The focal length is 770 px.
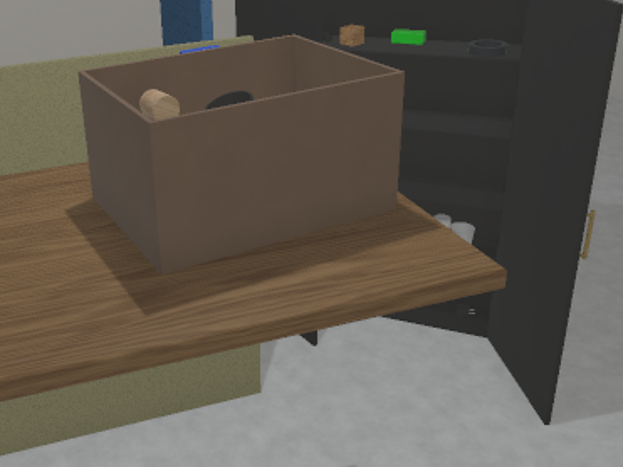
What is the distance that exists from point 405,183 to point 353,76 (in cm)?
131.4

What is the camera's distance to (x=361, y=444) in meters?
2.121

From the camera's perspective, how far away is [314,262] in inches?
42.83

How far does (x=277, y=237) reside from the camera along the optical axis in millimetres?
1136

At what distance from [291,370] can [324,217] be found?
1.297 meters

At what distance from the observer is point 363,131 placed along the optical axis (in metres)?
1.146

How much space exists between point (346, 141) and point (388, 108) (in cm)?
8.1

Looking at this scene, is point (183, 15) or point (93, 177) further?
point (183, 15)

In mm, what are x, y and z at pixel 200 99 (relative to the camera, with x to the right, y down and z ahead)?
(-188, -229, 1305)

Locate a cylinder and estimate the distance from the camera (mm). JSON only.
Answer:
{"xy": [158, 104], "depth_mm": 1172}

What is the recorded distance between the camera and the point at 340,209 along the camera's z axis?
3.873ft

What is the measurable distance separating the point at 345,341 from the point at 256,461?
1.968 feet

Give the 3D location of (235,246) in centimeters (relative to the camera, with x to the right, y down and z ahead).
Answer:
(-10.7, 1.8, 110.0)

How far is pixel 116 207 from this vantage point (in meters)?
1.161

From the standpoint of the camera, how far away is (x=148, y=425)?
2140mm

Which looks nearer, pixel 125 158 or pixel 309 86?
pixel 125 158

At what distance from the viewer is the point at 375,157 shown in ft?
3.863
